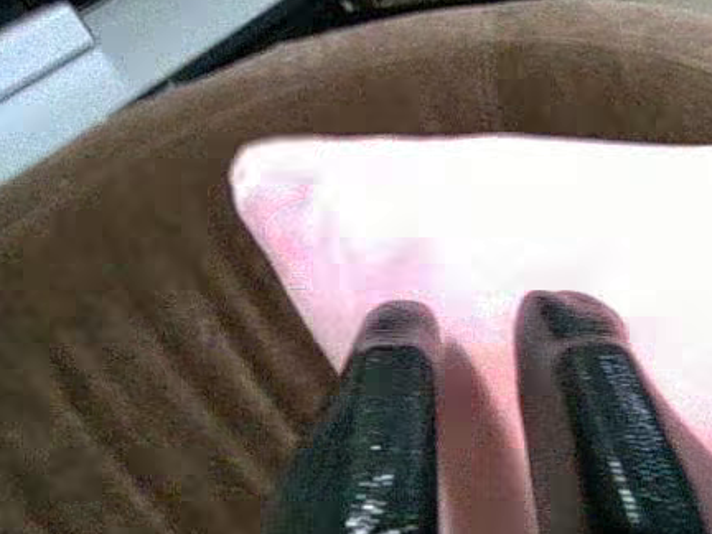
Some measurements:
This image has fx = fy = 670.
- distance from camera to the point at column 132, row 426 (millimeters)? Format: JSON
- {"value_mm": 439}
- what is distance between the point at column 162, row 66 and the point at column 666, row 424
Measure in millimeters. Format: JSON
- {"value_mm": 629}
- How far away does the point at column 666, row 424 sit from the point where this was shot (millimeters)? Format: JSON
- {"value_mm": 63}
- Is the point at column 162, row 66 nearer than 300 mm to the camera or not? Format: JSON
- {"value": false}
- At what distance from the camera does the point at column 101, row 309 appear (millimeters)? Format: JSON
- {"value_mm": 441}
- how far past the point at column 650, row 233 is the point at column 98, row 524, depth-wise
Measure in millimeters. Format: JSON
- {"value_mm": 307}
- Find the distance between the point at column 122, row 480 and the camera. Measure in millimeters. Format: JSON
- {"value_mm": 440}
